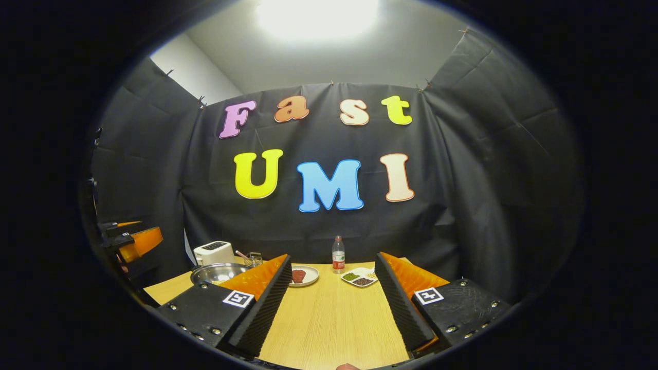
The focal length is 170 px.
direct distance the pot at x=216, y=273–the point at x=258, y=115 - 1.07 metres.
depth at the pot at x=216, y=273 - 0.45 metres.
point-to-point distance the point at x=389, y=173–the point at x=233, y=105 - 1.19 metres.
estimated depth of the point at x=468, y=174 - 0.64 metres.
